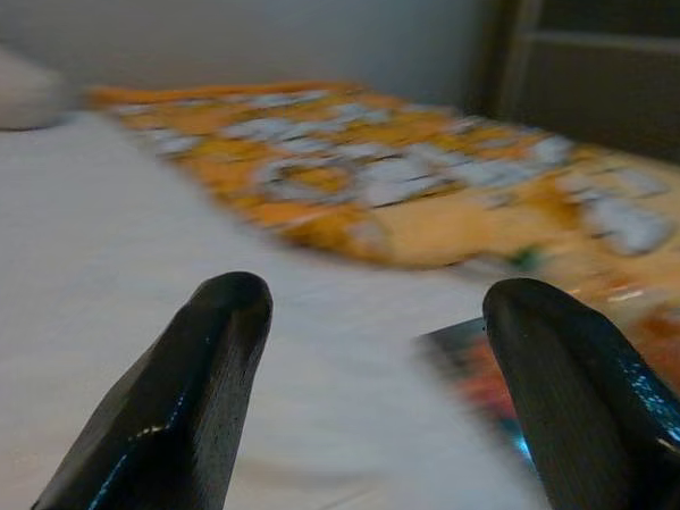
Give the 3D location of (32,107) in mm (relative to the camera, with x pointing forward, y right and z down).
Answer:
(860, -573, -275)

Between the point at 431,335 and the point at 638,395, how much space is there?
0.331m

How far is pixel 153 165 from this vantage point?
0.748 meters

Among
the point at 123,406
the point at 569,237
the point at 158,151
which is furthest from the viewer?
the point at 158,151

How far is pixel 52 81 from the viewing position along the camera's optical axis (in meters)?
0.885

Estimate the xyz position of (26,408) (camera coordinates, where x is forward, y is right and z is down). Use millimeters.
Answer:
(311, -210, 103)

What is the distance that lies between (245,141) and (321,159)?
0.165 meters

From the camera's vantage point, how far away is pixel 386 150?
0.853m

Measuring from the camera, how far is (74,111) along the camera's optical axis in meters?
0.973

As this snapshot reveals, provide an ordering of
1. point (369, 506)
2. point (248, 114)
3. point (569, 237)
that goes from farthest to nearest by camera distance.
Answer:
point (248, 114) > point (569, 237) > point (369, 506)

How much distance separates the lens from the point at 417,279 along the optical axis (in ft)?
1.572

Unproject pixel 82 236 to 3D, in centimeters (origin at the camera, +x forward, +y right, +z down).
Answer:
(52.7, -29.4, -2.1)

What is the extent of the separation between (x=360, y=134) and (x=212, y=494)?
90.6cm

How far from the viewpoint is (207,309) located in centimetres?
8.2

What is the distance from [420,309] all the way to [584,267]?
17.1 cm

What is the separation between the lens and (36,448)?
285 mm

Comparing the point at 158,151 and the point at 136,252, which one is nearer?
the point at 136,252

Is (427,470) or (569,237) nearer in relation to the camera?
(427,470)

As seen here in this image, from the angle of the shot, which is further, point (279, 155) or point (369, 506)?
point (279, 155)

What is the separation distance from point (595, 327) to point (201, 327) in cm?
6.4

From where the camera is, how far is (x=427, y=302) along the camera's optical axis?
17.55 inches

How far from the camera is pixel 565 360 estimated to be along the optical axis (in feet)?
0.232

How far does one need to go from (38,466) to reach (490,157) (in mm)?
797
